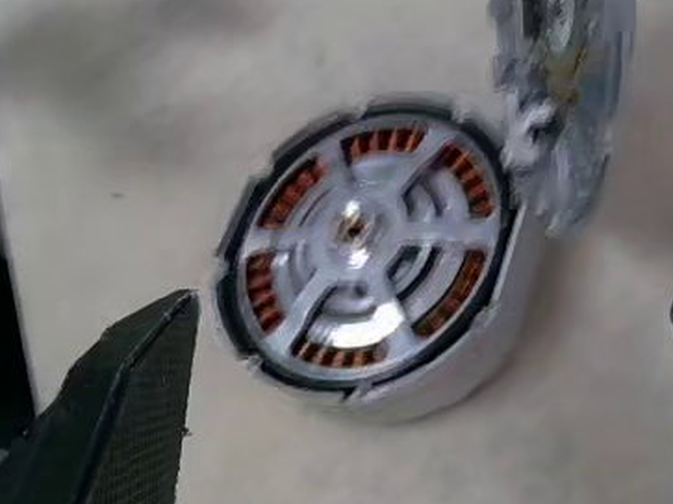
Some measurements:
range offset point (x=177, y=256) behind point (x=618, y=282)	7.6 cm
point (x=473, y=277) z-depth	17.1 cm
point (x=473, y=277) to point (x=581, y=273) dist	3.2 cm
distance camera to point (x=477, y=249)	17.4 cm
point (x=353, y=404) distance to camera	17.5 cm
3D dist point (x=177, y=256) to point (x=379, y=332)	10.3 cm
